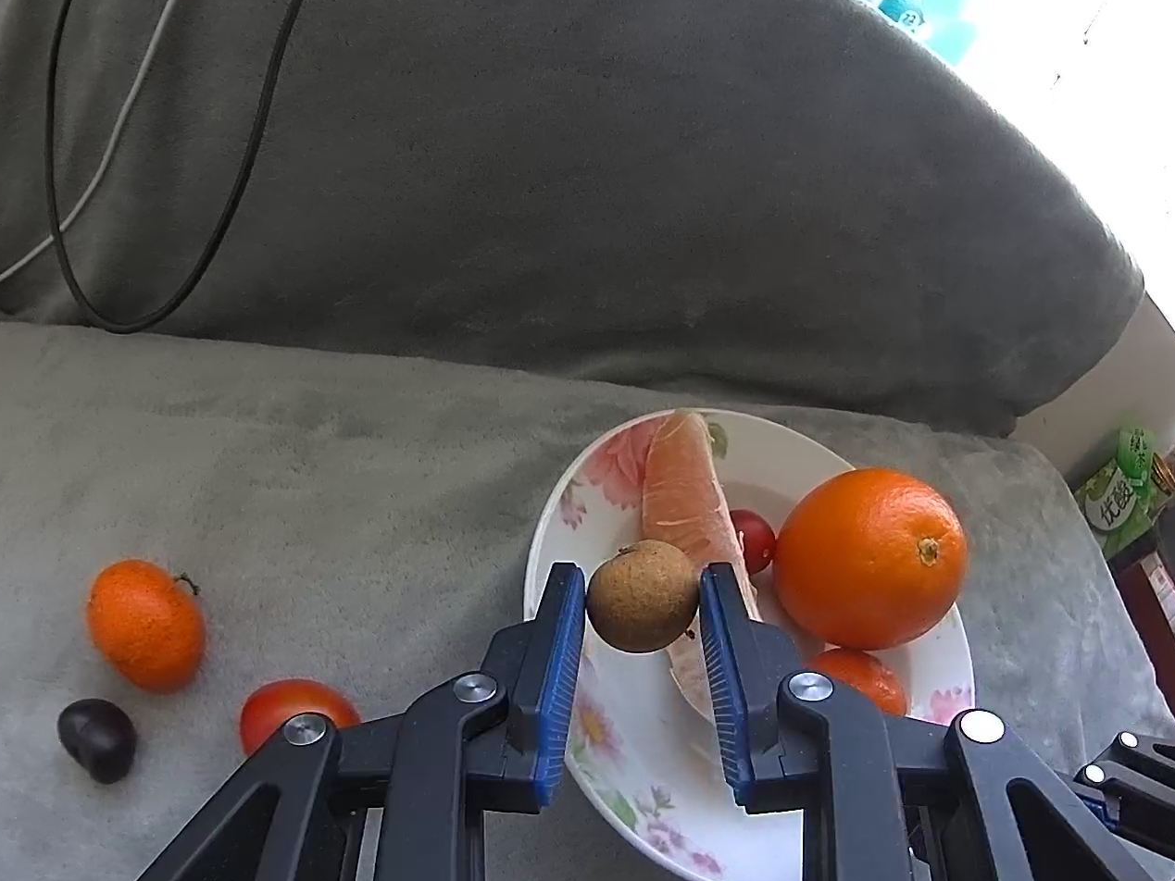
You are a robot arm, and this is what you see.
Answer true or false: the cherry tomato at (283, 696) is to the right of the brown longan.
false
With x increasing to the right across the image, is the x-coordinate of the cherry tomato at (283, 696) less than that of the brown longan?
yes
